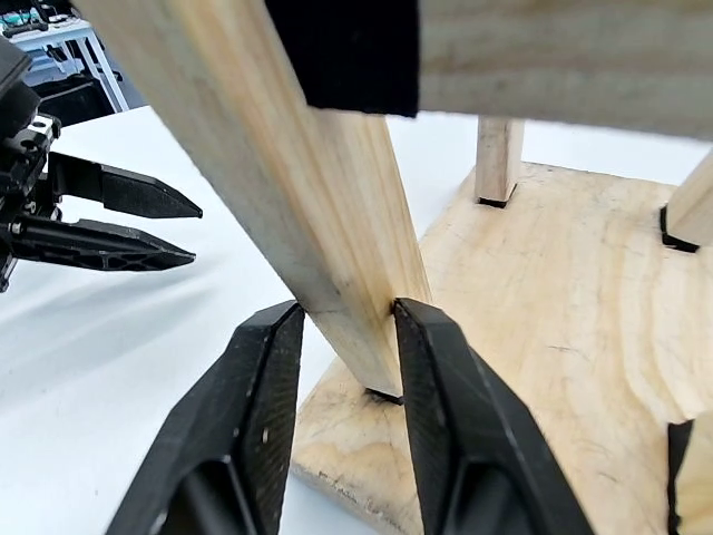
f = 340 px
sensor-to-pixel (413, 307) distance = 90 mm
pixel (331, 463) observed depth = 121 mm
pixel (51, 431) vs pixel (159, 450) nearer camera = pixel (159, 450)
